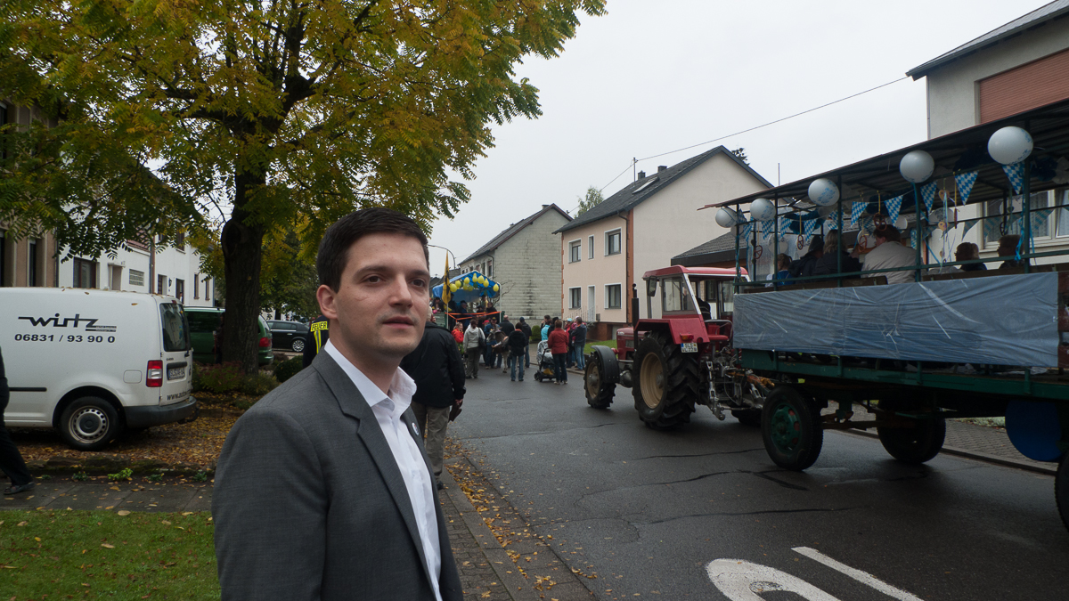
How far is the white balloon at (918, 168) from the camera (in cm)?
627.3
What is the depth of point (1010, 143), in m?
5.266
